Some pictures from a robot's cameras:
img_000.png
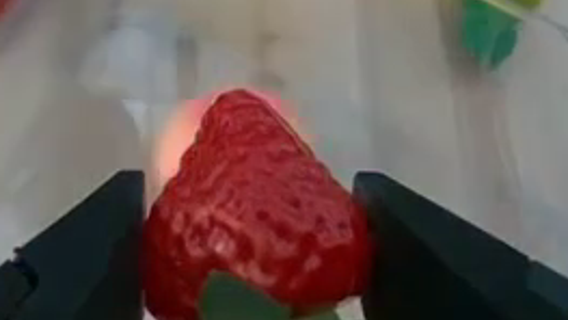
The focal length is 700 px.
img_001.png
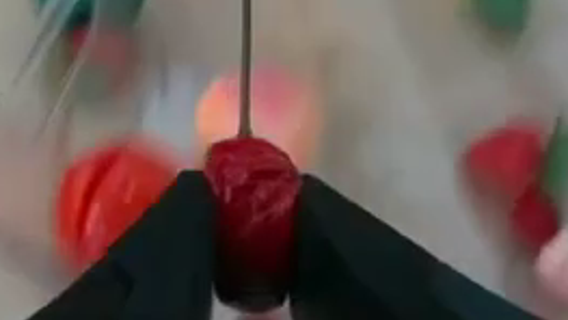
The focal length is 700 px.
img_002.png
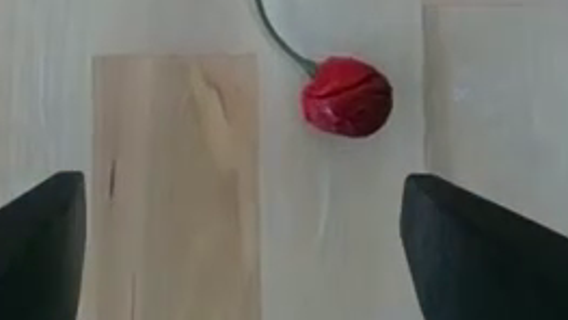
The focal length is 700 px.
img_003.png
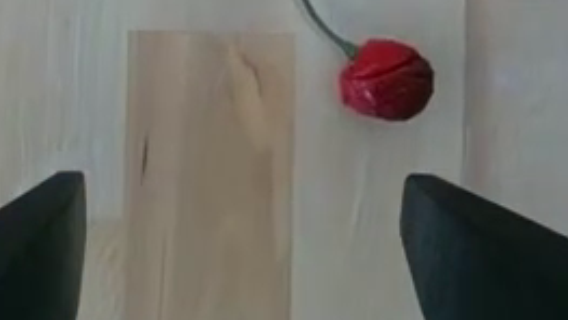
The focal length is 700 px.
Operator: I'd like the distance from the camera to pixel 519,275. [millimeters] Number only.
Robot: 81
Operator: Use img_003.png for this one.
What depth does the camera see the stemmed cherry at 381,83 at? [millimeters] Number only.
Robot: 170
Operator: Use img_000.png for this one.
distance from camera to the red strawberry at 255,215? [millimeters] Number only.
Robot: 90
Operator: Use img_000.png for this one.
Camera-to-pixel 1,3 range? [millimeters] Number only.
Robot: 251
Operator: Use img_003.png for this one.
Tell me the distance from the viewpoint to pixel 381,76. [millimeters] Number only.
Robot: 171
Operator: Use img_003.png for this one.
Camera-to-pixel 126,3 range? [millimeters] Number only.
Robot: 175
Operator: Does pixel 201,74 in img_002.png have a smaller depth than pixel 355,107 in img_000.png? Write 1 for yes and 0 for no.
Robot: 1
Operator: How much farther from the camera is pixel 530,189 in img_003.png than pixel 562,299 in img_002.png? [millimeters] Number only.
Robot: 120
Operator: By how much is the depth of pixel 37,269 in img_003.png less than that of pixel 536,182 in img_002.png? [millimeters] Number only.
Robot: 119
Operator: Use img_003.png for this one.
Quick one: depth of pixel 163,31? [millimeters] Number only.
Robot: 177
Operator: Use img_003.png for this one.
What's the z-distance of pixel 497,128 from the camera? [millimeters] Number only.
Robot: 191
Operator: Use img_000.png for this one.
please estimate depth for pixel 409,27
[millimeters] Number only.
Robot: 333
